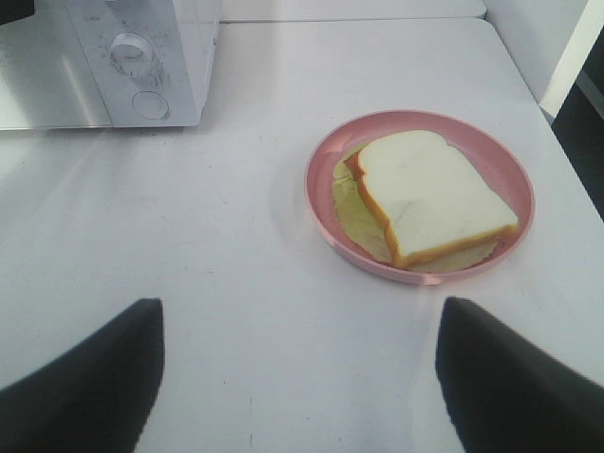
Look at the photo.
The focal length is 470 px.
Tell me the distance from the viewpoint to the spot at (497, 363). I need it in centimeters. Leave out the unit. 9.2
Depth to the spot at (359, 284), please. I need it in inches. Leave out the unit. 16.1
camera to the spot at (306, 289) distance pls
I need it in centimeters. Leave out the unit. 40.7
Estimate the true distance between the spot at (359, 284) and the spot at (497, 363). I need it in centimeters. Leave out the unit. 31.8
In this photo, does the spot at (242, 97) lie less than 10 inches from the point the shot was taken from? No
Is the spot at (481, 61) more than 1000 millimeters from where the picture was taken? No
